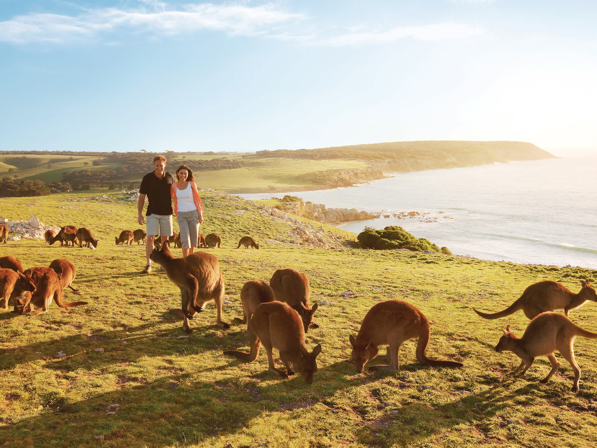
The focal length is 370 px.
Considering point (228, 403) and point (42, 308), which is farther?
point (42, 308)

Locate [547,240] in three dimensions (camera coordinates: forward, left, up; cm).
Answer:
(4741, -3235, -223)

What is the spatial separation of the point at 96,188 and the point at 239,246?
57.1 meters

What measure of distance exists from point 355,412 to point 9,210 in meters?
32.6

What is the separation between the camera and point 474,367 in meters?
6.97

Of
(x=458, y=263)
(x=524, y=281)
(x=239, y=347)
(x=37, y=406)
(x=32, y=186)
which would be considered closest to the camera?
(x=37, y=406)

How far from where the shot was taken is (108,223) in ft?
95.9

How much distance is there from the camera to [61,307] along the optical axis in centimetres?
855

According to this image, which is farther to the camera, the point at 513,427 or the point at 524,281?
the point at 524,281

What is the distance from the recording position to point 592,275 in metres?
19.6

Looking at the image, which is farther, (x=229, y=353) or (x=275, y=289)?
(x=275, y=289)

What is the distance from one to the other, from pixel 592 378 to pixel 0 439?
29.9 ft

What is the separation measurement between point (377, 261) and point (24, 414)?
1893 centimetres

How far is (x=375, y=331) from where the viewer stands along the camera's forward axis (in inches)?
256

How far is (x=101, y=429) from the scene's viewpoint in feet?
15.1

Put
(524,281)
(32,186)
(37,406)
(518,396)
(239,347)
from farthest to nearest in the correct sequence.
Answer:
(32,186), (524,281), (239,347), (518,396), (37,406)

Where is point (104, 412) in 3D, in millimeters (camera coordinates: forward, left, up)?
(4959, 2510, -2449)

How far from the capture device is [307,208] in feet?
203

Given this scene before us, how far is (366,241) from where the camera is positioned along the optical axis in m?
35.4

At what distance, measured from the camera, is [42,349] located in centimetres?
657

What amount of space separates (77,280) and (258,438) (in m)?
8.51

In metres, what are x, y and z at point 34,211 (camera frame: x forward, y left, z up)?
(29.43, 20.16, 0.92)

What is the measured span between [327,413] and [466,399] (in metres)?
2.37
